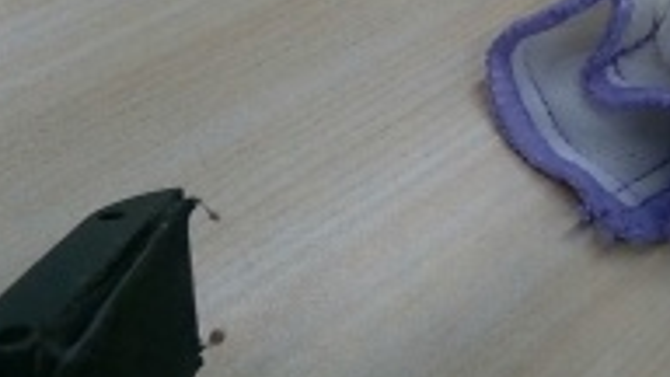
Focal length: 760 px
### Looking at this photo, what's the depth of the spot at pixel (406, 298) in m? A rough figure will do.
0.13

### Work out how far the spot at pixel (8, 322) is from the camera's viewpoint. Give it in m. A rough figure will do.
0.07

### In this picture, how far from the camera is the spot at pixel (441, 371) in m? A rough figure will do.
0.12

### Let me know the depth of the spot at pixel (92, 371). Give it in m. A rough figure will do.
0.07

